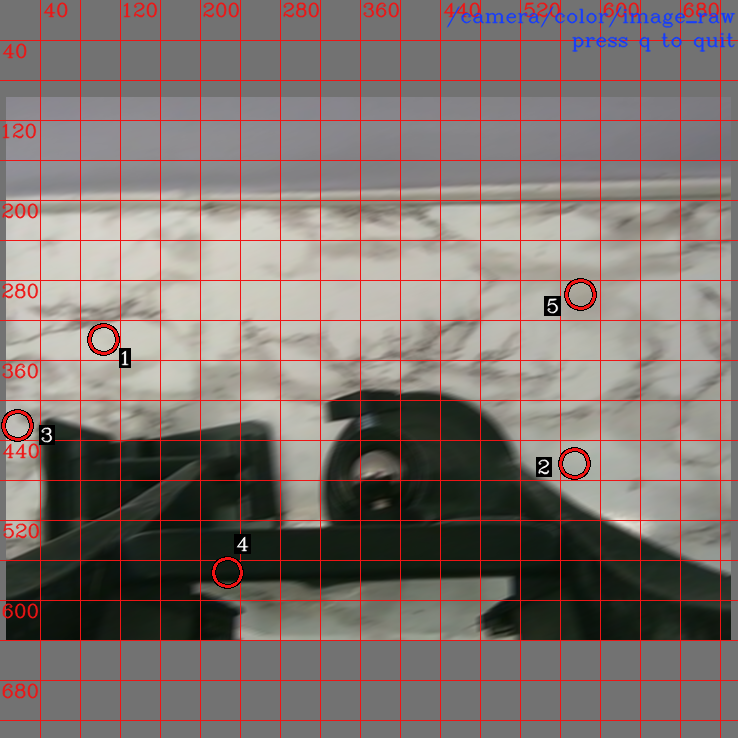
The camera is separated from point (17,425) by 15.7 inches.
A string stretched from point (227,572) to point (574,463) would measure 10.8 inches.
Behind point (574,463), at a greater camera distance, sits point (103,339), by 3.1 inches.
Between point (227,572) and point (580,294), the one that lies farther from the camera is point (580,294).
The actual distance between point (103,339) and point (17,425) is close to 3.3 inches.
